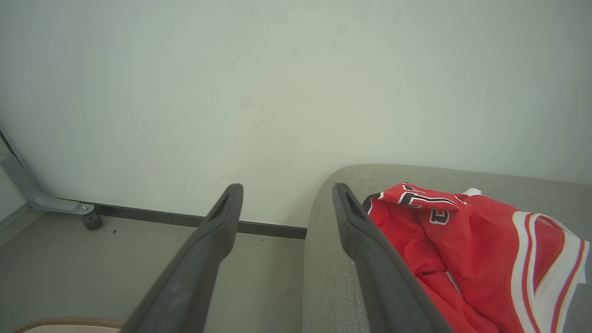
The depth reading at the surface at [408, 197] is 208 mm.
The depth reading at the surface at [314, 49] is 407 mm.
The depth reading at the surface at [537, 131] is 433 mm.
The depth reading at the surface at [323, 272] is 315 mm.
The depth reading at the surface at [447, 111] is 441 mm.
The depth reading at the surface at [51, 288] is 527 mm.
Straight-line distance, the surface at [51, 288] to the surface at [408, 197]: 831 mm.
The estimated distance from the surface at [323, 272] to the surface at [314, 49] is 382 mm.
